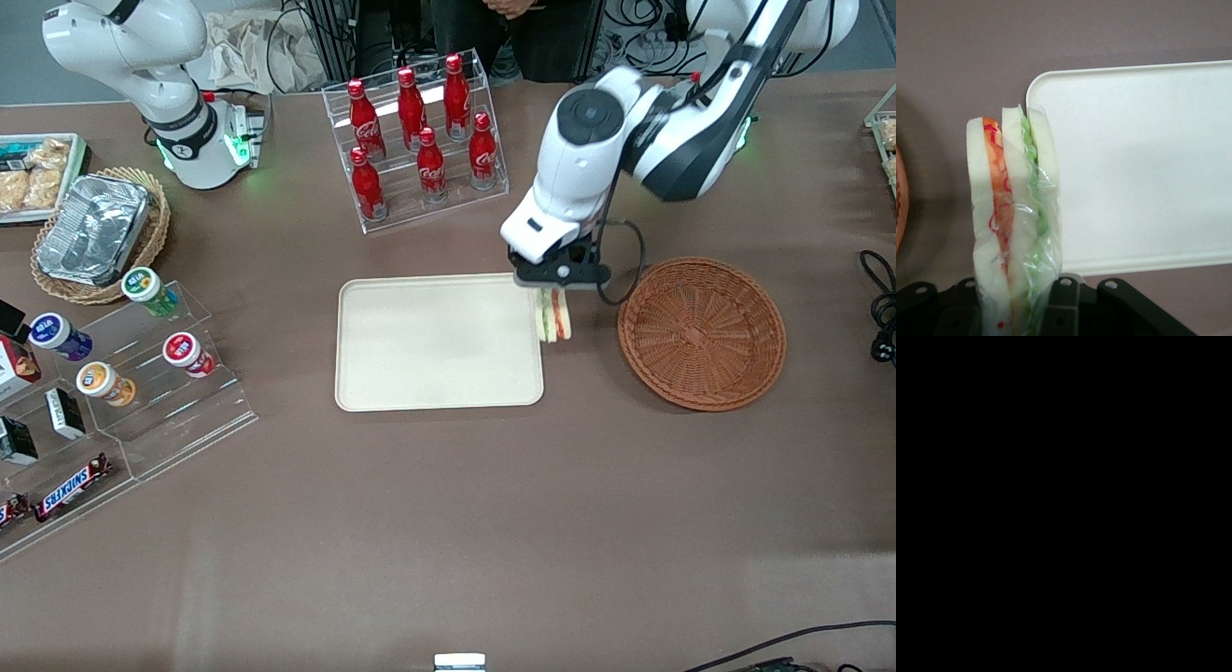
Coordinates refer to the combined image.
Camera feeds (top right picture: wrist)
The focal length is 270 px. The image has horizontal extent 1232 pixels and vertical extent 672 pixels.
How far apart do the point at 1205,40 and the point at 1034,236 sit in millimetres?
350

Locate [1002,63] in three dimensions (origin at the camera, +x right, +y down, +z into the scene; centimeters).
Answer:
(-7.5, -12.9, 33.3)

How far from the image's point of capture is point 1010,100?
339mm

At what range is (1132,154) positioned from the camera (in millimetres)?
352

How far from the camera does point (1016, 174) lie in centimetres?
12.1

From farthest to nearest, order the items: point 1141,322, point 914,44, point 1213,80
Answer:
1. point 1213,80
2. point 914,44
3. point 1141,322

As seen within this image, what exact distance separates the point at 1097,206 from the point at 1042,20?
24.2 centimetres

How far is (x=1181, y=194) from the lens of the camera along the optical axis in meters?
0.36

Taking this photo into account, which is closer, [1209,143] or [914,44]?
[914,44]

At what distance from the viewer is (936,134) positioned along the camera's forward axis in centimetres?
33.7

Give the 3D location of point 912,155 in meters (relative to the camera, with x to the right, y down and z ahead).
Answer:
(-0.192, -0.016, 0.337)

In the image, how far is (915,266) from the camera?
35.4 centimetres

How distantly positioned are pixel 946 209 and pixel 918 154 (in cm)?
7.8

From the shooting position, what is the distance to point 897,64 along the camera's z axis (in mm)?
325

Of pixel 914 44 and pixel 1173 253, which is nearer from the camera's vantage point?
pixel 914 44

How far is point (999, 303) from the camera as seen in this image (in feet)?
0.34

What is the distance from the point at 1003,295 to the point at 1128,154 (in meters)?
0.28
